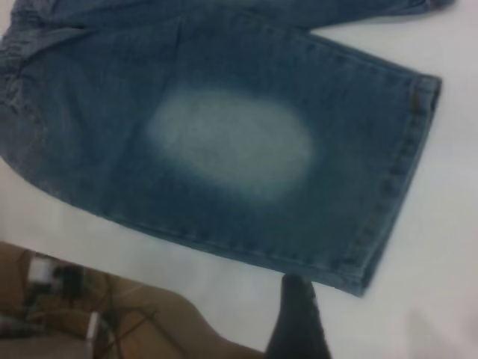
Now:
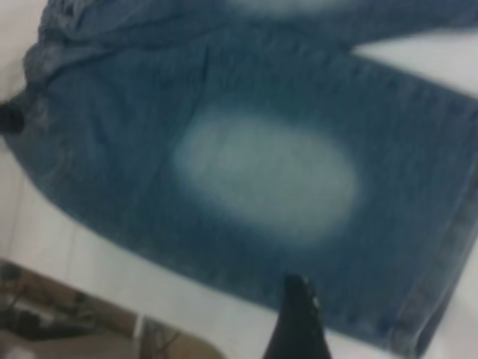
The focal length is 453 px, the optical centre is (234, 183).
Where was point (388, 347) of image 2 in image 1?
[339, 281]
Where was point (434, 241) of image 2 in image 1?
[376, 189]
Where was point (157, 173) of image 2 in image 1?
[131, 143]
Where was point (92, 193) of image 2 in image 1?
[67, 164]
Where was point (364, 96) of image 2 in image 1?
[318, 70]
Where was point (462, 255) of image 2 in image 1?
[399, 200]
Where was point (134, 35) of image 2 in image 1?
[108, 18]
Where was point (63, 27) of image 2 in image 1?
[39, 10]
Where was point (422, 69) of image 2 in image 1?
[366, 47]
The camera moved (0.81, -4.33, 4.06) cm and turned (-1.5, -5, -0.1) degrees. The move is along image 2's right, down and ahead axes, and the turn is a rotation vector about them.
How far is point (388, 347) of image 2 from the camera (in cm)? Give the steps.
Match in image 1: (339, 281)
Lens distortion: small
Corrected for the turn = (339, 281) rotated by (1.5, 5, 0.1) degrees = (381, 271)
Shift in y = 271 - 347 = -76 px
Pixels from centre = 271 - 183 = 88 px
Depth = (focal length * move down - pixels from centre * move ahead) / shift = (453 * (-4.33) - 88 * 4.06) / (-76) = (-1961.49 - 357.28) / (-76) = -2318.77 / (-76) = 30.5 cm
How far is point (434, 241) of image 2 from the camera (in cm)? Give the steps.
Match in image 1: (376, 189)
Lens distortion: small
Corrected for the turn = (376, 189) rotated by (1.5, 5, 0.1) degrees = (421, 177)
Shift in y = 177 - 241 = -64 px
Pixels from centre = 177 - 183 = -6 px
Depth = (focal length * move down - pixels from centre * move ahead) / shift = (453 * (-4.33) - (-6) * 4.06) / (-64) = (-1961.49 - (-24.36)) / (-64) = -1937.13 / (-64) = 30.3 cm
